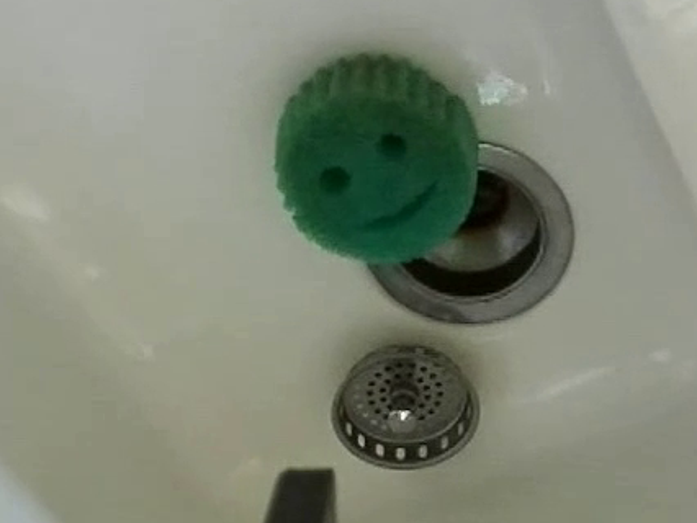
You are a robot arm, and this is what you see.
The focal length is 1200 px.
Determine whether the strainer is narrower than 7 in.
yes
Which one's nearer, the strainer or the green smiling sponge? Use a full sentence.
The strainer and the green smiling sponge differ in depth, and the closer of them is the green smiling sponge.
